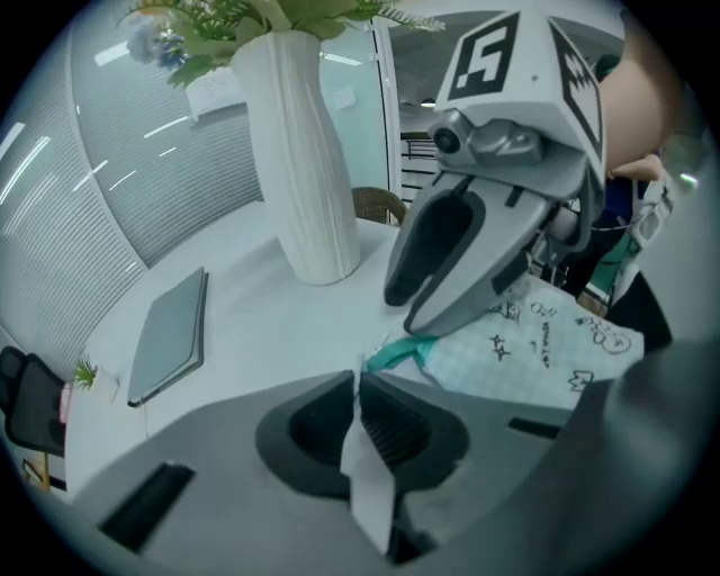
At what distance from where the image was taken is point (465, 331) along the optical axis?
99 millimetres

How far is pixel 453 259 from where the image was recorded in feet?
0.275

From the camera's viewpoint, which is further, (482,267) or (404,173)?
(404,173)

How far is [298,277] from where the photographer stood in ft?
0.657

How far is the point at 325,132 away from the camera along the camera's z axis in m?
0.106

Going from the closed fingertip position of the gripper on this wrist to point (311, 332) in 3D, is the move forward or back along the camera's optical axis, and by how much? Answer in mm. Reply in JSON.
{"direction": "forward", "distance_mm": 43}

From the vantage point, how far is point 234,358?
13.9 centimetres

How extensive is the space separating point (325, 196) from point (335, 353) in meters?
0.133

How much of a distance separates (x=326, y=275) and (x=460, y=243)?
5.36 inches

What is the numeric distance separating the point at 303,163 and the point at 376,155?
1856 mm

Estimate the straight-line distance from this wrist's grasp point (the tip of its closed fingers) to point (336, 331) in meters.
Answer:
0.051

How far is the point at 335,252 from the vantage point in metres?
0.170

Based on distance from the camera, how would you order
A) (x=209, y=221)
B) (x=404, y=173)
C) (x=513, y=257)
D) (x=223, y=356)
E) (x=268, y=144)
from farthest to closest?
(x=404, y=173), (x=209, y=221), (x=223, y=356), (x=268, y=144), (x=513, y=257)

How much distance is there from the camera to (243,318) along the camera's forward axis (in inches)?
6.85

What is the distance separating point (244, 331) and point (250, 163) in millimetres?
972

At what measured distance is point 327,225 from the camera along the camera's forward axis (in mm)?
148

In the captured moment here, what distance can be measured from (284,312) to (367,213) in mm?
784

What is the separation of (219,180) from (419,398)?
1063 mm

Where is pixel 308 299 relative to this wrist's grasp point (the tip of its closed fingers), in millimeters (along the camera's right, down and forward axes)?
(-63, -39, 72)

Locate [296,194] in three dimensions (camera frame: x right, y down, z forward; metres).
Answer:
(-0.050, -0.075, 0.123)

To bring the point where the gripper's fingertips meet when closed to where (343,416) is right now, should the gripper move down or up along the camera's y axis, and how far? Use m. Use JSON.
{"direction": "down", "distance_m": 0.031}

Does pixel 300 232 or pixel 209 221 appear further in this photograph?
pixel 209 221

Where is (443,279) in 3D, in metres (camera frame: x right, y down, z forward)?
(0.046, -0.004, 0.087)

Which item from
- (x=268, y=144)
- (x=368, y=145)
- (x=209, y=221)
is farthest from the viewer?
(x=368, y=145)

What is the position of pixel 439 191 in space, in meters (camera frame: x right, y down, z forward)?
(0.057, -0.067, 0.104)

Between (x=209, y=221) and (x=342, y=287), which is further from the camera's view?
(x=209, y=221)

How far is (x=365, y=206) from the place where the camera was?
0.814 metres
